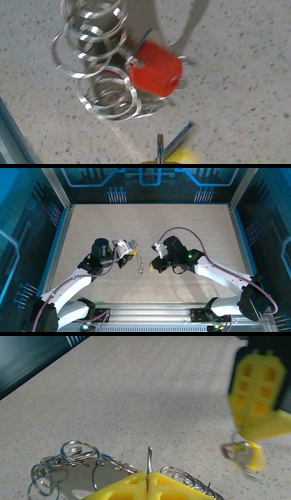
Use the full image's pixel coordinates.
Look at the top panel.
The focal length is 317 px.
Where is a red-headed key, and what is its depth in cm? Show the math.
Pixel: (156, 68)
Opposite edges: (146, 92), (167, 49)
Apparent span = √((167 − 146)² + (92 − 49)²) = 48 px
Physical span ≈ 2.2 cm
Distance = focal length × physical span ÷ apparent span = 317 × 2.2 ÷ 48 = 14.5 cm
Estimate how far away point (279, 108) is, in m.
0.223
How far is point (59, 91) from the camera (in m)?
0.308
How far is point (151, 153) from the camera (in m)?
0.255
